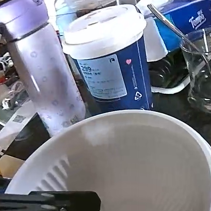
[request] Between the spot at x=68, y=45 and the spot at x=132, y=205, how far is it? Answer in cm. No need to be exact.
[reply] 19 centimetres
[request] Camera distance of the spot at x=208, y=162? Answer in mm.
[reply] 117 millimetres
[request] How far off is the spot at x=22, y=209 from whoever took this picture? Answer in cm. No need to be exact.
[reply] 11 centimetres
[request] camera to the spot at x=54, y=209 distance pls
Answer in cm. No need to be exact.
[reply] 12 centimetres
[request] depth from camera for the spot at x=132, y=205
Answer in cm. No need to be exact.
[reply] 17 centimetres
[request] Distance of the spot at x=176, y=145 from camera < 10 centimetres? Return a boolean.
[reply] false
